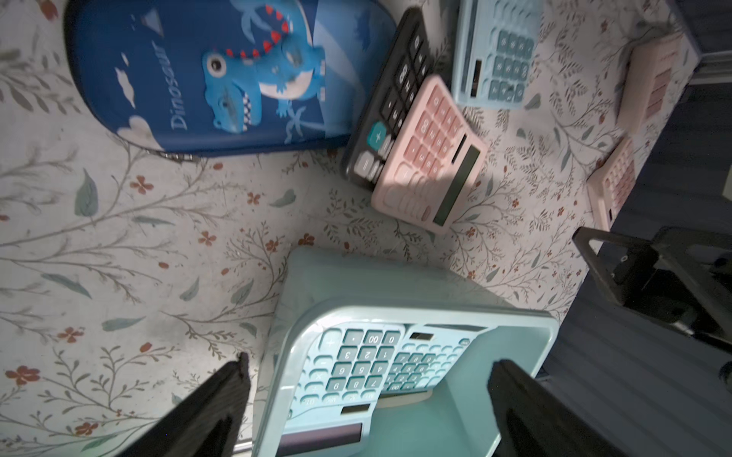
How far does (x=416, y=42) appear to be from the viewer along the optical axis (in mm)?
180

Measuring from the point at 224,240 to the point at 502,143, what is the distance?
359mm

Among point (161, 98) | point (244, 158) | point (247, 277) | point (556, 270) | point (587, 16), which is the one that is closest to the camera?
point (161, 98)

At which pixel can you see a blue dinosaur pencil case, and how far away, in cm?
(221, 80), 17.5 cm

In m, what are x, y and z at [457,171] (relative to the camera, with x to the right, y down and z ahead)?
(0.107, -0.061, 0.299)

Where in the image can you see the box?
[377, 282]

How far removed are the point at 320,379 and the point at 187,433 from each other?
0.177 m

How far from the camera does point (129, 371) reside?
0.251 m

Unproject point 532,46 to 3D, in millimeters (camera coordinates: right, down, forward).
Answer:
(197, -200, 301)

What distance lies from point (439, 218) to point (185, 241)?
26.9 centimetres

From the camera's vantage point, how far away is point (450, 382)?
1.203 ft

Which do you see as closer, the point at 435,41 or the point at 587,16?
the point at 435,41

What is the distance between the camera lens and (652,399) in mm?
526

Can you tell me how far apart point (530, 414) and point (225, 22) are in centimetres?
24.3

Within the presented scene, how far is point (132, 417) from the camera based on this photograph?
26.6cm

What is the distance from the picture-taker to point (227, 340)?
0.281 meters

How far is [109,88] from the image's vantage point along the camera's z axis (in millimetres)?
159

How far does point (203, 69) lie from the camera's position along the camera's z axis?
171mm

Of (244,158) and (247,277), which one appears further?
(247,277)
